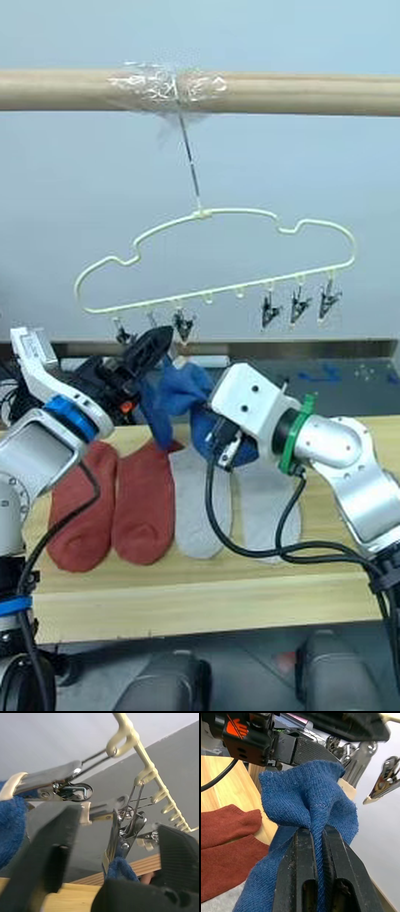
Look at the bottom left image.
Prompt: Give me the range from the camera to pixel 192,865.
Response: ~6.7 cm

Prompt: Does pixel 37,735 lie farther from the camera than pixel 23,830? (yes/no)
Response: yes

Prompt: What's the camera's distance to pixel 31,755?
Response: ~84.7 cm

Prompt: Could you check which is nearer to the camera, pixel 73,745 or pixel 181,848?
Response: pixel 181,848

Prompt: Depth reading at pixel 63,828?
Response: ~7.5 cm

